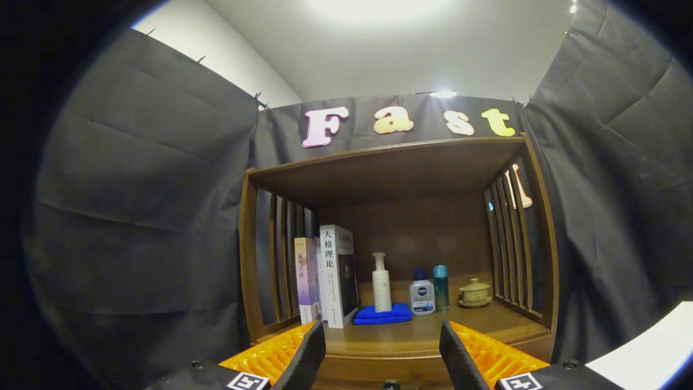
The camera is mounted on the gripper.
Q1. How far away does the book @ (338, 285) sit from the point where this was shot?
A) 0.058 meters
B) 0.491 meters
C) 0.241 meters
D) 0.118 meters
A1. B

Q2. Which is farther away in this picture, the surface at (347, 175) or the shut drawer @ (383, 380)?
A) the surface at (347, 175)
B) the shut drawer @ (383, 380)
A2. A

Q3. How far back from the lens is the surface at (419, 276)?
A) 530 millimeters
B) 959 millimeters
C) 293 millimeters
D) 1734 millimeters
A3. A

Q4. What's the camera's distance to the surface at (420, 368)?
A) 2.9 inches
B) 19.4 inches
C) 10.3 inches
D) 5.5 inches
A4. C

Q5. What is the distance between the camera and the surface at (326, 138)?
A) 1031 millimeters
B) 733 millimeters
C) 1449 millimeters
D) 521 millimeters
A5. C

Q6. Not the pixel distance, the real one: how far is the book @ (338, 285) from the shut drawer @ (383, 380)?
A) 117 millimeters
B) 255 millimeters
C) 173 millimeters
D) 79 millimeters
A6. B

